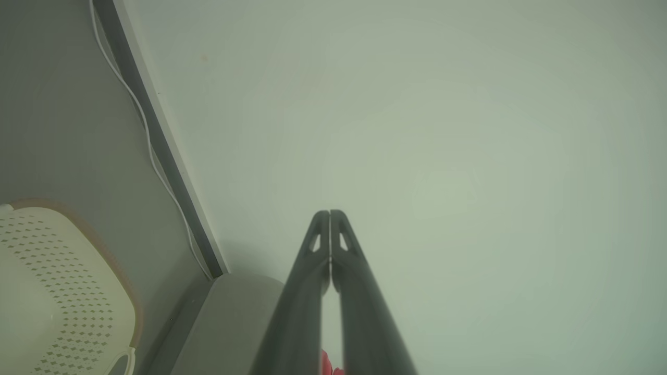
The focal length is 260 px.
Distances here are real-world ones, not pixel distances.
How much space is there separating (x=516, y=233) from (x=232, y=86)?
3.065 feet

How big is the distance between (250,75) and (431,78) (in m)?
0.42

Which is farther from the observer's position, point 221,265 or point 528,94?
point 221,265

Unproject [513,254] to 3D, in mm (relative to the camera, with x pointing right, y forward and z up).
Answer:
(598, 835, -188)

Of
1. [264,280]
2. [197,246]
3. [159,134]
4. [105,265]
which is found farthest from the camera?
[197,246]

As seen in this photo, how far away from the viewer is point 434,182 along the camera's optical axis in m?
0.72

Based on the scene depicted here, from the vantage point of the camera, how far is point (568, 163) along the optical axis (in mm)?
681

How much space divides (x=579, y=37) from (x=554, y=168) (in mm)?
328

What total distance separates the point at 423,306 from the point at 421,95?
0.80 meters

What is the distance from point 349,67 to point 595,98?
0.61 meters

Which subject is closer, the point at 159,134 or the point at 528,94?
the point at 528,94

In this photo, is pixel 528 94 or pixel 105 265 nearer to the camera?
pixel 105 265

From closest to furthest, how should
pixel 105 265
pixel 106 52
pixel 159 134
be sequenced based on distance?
pixel 105 265, pixel 106 52, pixel 159 134

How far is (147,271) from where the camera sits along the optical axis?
0.65 metres

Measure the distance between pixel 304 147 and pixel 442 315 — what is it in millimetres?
870

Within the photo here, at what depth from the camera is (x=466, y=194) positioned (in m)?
0.74

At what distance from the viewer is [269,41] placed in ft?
1.82

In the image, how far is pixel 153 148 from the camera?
685 mm

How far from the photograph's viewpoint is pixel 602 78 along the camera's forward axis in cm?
56.6

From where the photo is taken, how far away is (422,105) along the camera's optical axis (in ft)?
2.02

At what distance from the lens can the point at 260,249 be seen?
2.930 feet

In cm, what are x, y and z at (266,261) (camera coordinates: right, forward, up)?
(-24.8, 92.6, -23.0)

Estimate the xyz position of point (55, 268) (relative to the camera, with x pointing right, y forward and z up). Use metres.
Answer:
(-0.443, 0.374, -0.111)
